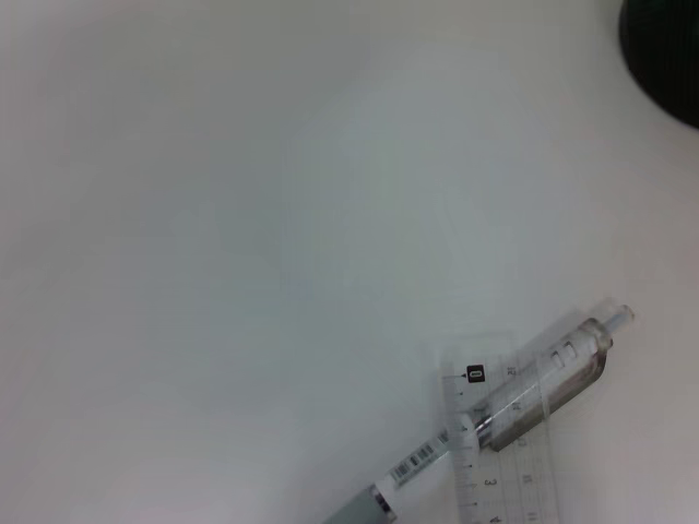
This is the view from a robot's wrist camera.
Query: For this image, determine the depth of the pen at (513,415). Tell me briefly.
Result: Somewhere near 19.5 cm.
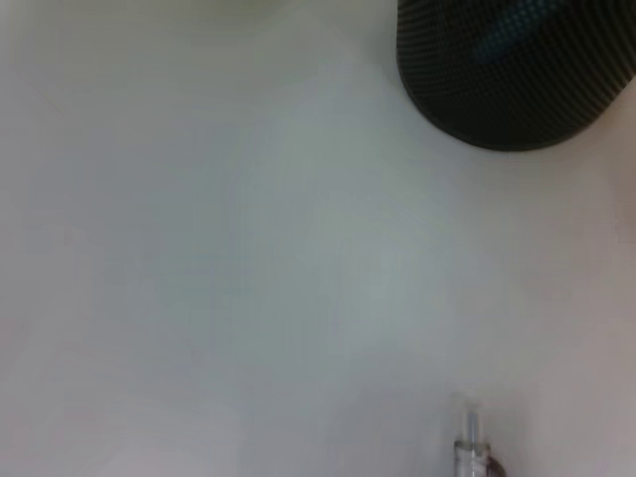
Query: For this image, determine the depth of the pen holder at (517,70). Tell me briefly.
Result: Somewhere near 16.1 cm.
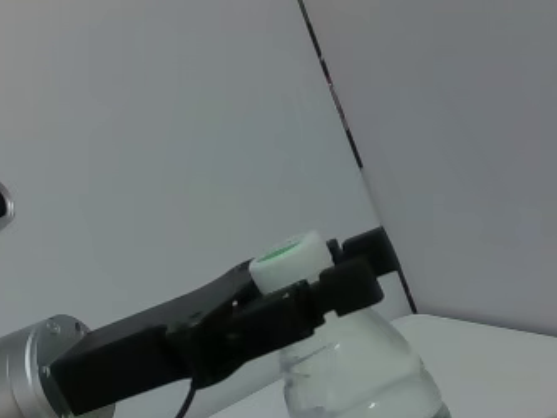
Query: For this image, determine the depth of the spot at pixel (178,146). Tell me briefly.
Result: Somewhere near 88.9 cm.
